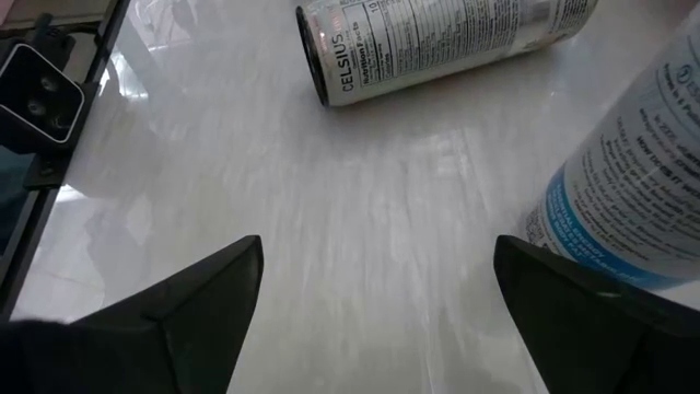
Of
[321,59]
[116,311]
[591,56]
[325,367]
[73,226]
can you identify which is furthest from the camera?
[591,56]

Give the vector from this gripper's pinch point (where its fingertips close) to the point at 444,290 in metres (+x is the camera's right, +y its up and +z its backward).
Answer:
(0.034, -0.025, -0.054)

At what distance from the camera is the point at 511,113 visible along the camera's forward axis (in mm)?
207

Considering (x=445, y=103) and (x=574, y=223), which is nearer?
(x=574, y=223)

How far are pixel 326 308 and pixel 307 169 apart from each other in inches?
3.05

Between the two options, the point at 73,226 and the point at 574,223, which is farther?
the point at 73,226

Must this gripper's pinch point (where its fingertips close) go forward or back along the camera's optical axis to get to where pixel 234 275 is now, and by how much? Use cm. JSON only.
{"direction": "back", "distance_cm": 2.6}

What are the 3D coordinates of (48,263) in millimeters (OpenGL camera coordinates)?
(-158, -35, -186)

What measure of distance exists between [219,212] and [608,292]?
173mm

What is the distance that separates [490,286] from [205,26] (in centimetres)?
26.6

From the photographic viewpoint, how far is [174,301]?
0.065 meters

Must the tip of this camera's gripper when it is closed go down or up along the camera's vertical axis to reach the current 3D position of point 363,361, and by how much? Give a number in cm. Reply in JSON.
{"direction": "down", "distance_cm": 5.2}

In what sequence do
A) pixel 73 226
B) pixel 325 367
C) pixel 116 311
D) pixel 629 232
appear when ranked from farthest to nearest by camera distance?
pixel 73 226
pixel 325 367
pixel 629 232
pixel 116 311

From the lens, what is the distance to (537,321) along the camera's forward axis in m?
0.088

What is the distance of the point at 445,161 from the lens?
19.6cm

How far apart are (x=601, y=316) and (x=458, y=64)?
0.158 meters

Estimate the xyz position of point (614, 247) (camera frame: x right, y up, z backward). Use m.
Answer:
(0.087, -0.017, -0.115)

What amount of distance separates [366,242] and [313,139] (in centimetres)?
7.2

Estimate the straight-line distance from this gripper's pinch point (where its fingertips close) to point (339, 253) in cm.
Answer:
6.9

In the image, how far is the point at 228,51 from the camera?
0.253 metres

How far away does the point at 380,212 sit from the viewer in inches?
7.27

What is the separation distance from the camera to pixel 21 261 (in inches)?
7.34

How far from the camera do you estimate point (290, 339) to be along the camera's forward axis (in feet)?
0.521

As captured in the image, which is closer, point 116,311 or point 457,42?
point 116,311

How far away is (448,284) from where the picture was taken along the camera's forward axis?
164 mm

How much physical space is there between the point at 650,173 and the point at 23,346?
12.7 centimetres

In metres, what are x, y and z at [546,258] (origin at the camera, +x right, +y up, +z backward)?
(0.048, -0.015, -0.086)
